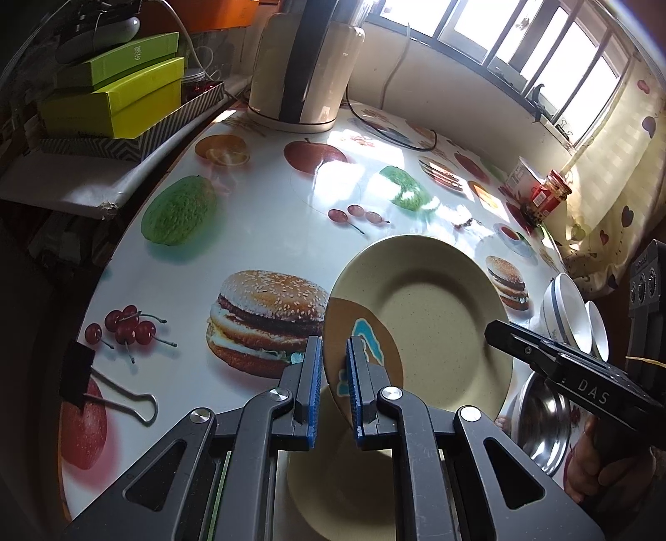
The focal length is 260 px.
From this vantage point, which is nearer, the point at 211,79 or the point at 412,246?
the point at 412,246

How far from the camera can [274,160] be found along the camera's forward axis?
27.5cm

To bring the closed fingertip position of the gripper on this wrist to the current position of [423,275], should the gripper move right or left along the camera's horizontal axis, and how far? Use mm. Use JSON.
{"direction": "right", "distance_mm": 62}

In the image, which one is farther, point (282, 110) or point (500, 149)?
point (500, 149)

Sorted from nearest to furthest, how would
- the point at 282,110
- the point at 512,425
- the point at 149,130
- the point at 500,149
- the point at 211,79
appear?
the point at 512,425
the point at 149,130
the point at 282,110
the point at 211,79
the point at 500,149

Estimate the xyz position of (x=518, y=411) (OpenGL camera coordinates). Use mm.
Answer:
(167, -117, -157)

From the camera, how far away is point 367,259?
0.482 ft

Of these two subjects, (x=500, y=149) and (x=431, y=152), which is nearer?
(x=431, y=152)

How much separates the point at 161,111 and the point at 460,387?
475 millimetres

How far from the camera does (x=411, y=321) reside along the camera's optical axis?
0.149 m

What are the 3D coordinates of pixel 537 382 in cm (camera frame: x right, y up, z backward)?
(21.3, -10.7, -18.3)

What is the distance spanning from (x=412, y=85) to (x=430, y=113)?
8.9cm

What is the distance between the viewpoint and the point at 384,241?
0.502ft

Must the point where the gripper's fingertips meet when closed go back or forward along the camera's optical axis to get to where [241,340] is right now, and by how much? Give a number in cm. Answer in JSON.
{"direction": "forward", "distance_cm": 3.9}

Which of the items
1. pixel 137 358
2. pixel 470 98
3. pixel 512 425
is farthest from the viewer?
pixel 470 98

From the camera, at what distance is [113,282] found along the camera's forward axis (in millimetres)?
155

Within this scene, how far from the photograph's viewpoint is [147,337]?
0.147m

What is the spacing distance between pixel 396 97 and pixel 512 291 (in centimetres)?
50.3

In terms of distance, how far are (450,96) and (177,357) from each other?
27.85 inches

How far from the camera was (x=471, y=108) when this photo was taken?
46.4 cm

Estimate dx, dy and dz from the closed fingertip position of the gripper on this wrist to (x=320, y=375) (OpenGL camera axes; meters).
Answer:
(-0.004, -0.004, 0.032)

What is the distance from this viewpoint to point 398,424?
66 mm

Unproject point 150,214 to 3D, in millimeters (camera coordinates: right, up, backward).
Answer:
(-173, 62, -194)

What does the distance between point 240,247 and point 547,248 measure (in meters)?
0.600

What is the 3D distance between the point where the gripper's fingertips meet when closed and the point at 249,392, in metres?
0.072

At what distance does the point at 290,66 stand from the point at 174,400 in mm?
363

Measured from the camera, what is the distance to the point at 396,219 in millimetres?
280
